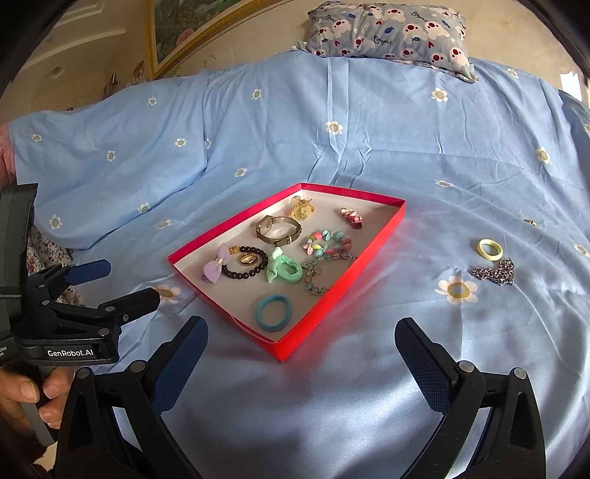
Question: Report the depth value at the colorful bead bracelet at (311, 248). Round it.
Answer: about 28 centimetres

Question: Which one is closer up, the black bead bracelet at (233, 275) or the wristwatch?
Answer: the black bead bracelet

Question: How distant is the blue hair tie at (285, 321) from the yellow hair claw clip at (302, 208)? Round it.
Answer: about 21 centimetres

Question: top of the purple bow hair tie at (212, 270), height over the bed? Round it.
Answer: about 2 centimetres

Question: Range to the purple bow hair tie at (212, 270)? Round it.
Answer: about 25 centimetres

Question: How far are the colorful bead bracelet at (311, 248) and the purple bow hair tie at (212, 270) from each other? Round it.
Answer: about 12 centimetres

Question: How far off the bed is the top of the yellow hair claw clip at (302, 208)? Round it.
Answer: about 2 centimetres

